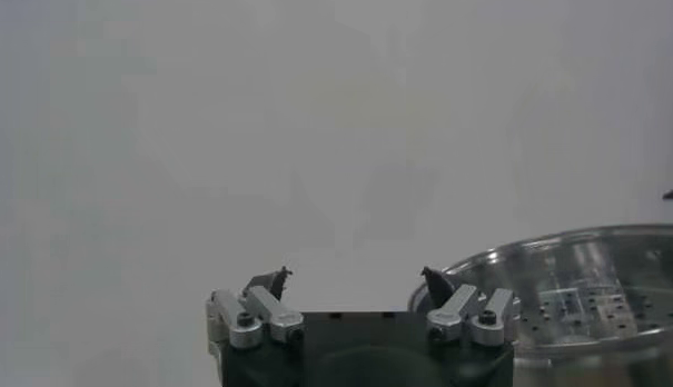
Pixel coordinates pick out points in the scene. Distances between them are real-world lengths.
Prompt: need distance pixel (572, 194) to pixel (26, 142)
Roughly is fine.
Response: About 92 cm

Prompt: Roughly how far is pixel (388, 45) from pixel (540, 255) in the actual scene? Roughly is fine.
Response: About 41 cm

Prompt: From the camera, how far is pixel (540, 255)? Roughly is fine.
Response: About 48 cm

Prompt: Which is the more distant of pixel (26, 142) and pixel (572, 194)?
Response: Pixel (572, 194)

